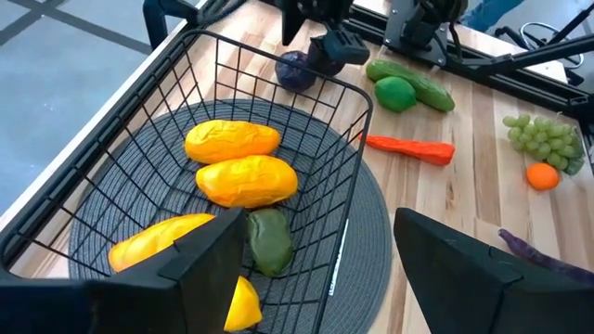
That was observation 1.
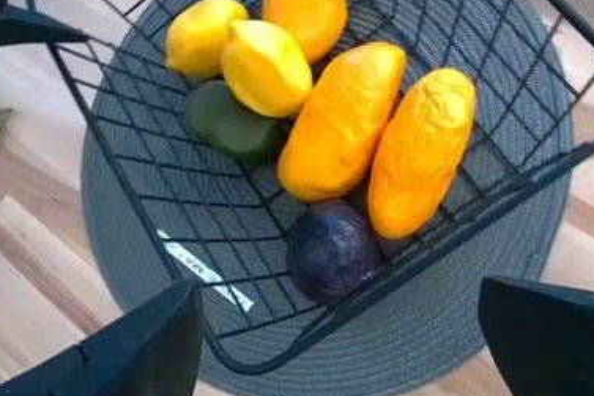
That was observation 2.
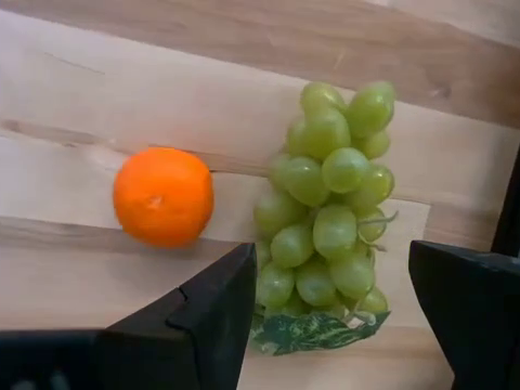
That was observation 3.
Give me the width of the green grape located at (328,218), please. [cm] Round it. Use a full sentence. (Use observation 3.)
The width across the green grape located at (328,218) works out to 2cm.
